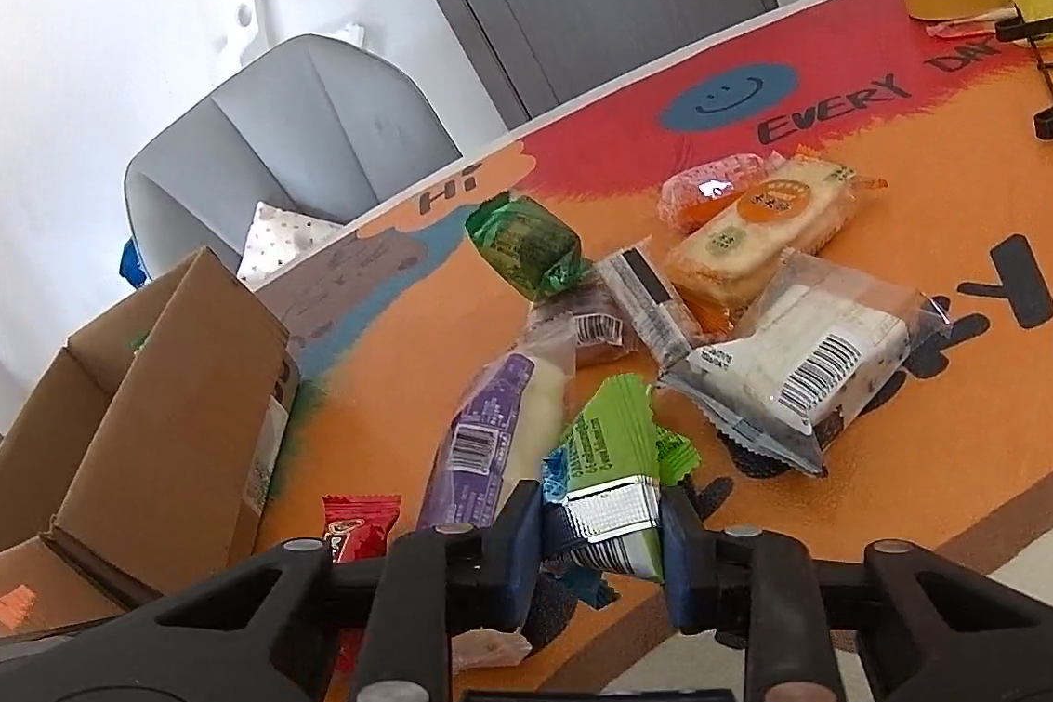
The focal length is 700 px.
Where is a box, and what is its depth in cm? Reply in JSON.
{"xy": [125, 484], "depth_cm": 22.1}
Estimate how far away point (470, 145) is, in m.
1.961
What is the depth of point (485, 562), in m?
0.100
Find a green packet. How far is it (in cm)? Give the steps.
Location: (523, 241)
Endpoints: (499, 274), (556, 217)
Size in the image = sqrt((556 - 499)^2 + (274 - 217)^2) = 81 px
Physical size ≈ 3.2 cm
Depth = focal length * physical size / size in the image = 700 * 3.2 / 81 = 27.7 cm
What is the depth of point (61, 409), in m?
0.339
